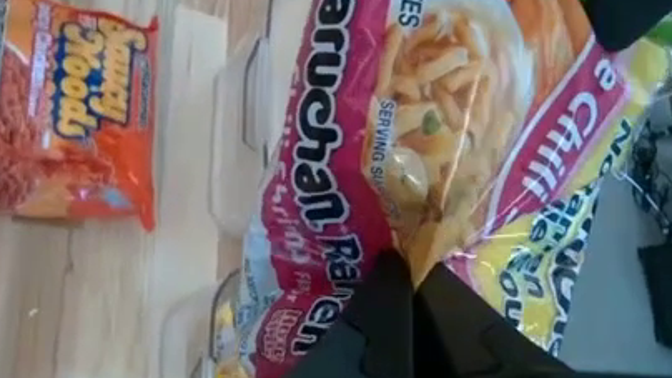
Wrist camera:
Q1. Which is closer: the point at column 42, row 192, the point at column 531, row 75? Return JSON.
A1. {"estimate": "point at column 531, row 75"}

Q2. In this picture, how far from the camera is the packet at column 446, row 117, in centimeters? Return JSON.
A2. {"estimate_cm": 9.5}

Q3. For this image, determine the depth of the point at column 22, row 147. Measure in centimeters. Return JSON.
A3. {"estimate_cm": 30.3}

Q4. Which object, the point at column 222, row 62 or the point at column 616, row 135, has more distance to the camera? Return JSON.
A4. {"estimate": "point at column 222, row 62"}

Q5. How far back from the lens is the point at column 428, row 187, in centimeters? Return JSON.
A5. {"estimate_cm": 9.4}

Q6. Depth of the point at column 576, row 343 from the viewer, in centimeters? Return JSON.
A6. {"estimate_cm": 190.7}

